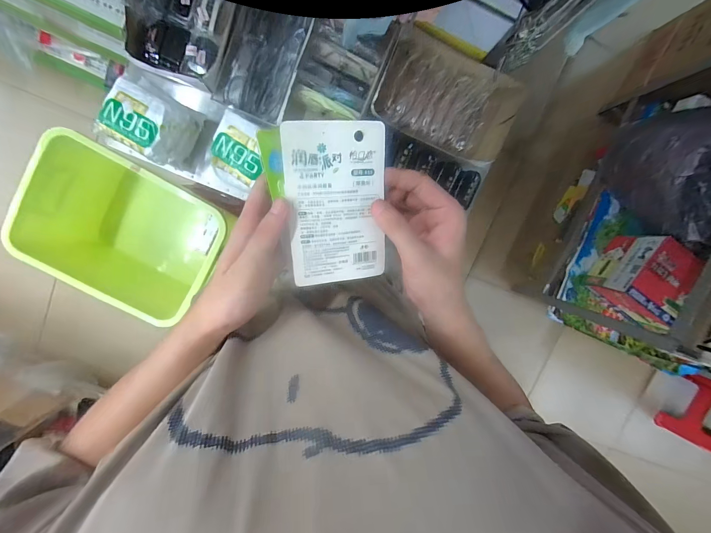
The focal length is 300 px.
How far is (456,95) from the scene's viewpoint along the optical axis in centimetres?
63.0

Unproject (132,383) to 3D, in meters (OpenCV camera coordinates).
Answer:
(-0.208, 0.110, 0.284)

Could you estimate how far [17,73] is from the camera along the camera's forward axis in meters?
1.082

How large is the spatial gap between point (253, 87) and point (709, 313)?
1.214 m

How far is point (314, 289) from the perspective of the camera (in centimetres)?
35.2

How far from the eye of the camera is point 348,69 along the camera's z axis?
0.617 metres

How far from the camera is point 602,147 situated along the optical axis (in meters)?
1.243

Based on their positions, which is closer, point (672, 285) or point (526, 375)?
point (672, 285)

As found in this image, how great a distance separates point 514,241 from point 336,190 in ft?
4.642

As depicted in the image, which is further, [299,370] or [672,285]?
[672,285]

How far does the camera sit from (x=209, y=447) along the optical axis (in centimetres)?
19.2

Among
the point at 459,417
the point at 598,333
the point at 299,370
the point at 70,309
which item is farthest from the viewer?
the point at 70,309

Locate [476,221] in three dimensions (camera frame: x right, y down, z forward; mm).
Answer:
(580, -215, 1453)

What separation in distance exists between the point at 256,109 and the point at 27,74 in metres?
1.139

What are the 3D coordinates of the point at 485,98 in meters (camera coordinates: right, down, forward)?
(0.272, -0.353, 0.637)

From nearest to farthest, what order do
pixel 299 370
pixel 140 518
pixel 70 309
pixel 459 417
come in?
pixel 140 518 < pixel 459 417 < pixel 299 370 < pixel 70 309

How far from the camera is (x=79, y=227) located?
3.061ft

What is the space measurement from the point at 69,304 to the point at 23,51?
3.418 feet

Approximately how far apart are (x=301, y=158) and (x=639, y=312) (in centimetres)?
152.0

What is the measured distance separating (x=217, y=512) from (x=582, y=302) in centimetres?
155.3

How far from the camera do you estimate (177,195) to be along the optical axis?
44.98 inches

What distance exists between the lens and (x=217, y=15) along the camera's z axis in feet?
1.957
